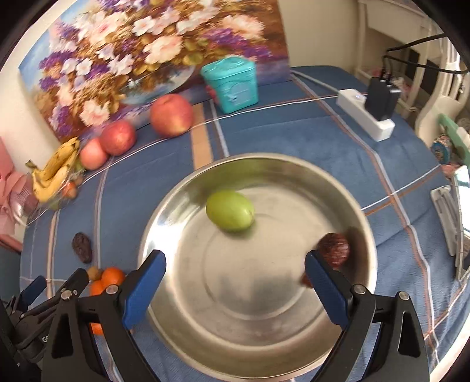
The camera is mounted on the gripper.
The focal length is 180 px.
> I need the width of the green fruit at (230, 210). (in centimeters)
5.1
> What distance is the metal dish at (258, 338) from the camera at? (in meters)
0.138
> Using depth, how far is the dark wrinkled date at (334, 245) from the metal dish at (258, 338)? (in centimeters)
11.5
